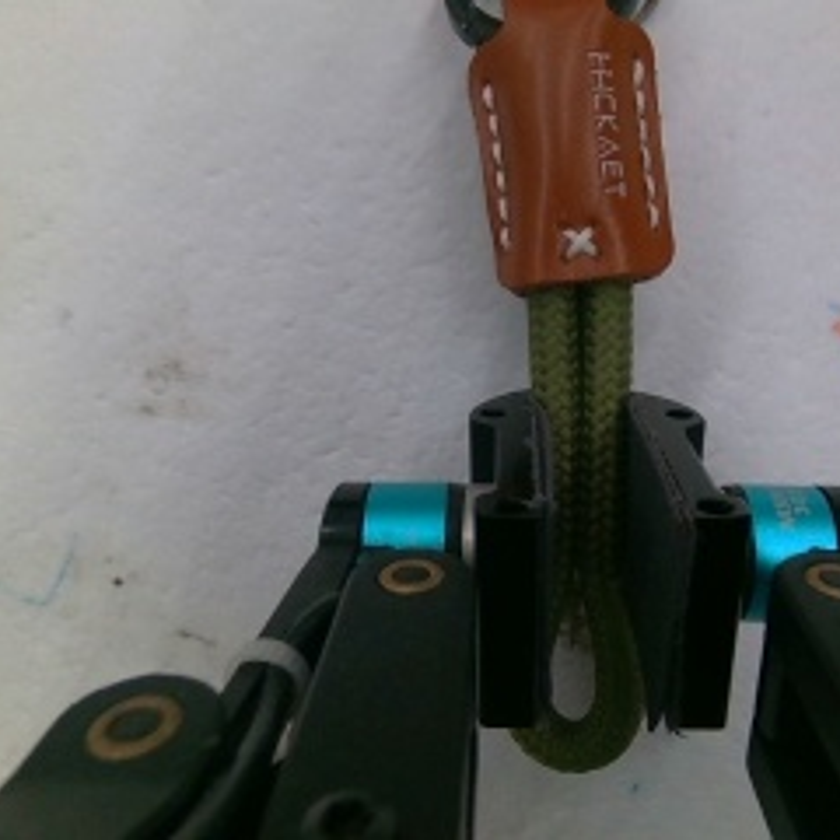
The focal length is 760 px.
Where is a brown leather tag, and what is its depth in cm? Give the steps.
Location: (561, 68)
Endpoints: (483, 150), (660, 131)
Apparent size = sqrt((660 - 483)^2 + (150 - 131)^2) = 178 px
Physical size ≈ 2.0 cm
Depth = focal length * physical size / apparent size = 760 * 2.0 / 178 = 8.5 cm
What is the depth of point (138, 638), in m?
0.12
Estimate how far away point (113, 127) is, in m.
0.12
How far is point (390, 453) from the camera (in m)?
0.12
